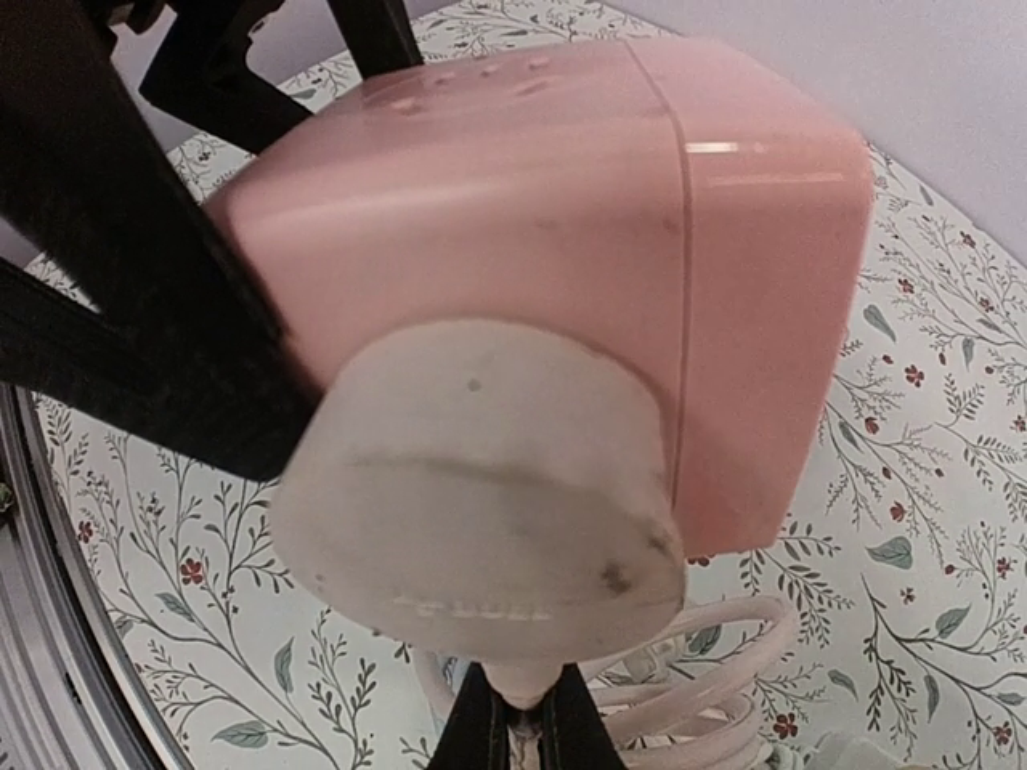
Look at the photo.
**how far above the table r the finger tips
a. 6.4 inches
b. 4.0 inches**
a. 6.4 inches

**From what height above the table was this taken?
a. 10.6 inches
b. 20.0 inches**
a. 10.6 inches

